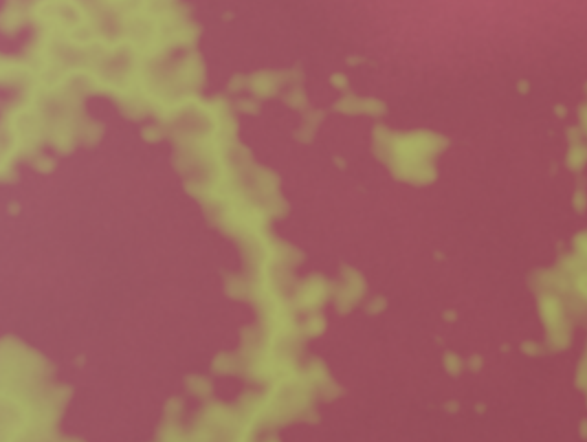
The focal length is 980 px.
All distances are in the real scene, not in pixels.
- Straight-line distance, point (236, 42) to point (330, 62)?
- The distance is about 0.7 inches.
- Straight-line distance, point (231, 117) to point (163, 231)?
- The distance is about 0.9 inches.
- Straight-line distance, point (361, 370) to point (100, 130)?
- The distance is about 2.3 inches.
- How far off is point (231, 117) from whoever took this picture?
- About 6.6 inches from the camera.
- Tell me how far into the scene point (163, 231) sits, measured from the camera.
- Estimated at 6.3 inches.
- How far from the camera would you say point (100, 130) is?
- Its depth is about 6.4 inches.
